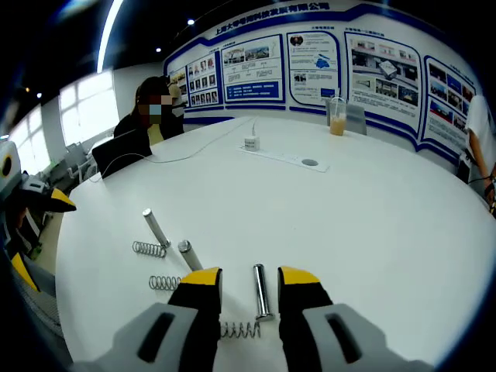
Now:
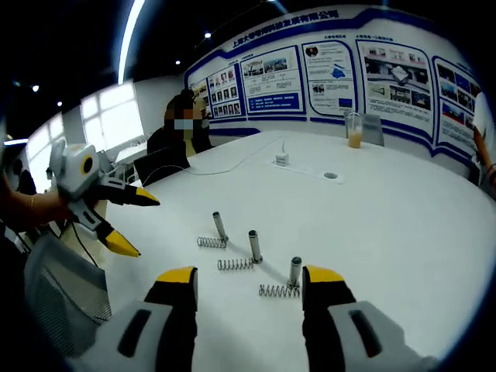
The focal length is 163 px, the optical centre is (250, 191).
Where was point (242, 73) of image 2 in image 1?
[223, 60]
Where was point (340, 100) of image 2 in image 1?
[322, 90]
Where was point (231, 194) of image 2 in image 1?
[185, 184]
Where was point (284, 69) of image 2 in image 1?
[265, 57]
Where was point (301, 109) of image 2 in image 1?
[280, 98]
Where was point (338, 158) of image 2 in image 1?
[318, 144]
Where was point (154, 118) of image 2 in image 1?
[129, 106]
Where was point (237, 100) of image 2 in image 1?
[215, 88]
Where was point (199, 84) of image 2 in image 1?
[178, 71]
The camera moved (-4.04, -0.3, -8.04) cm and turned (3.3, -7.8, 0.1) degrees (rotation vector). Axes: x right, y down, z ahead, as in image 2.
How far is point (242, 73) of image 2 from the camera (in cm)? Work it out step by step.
Match in image 1: (223, 60)
Lens distortion: too large to triangulate
Estimated depth ≈ 237.7 cm
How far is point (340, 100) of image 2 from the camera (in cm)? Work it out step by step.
Match in image 1: (322, 90)
Lens distortion: too large to triangulate
Estimated depth ≈ 158.6 cm
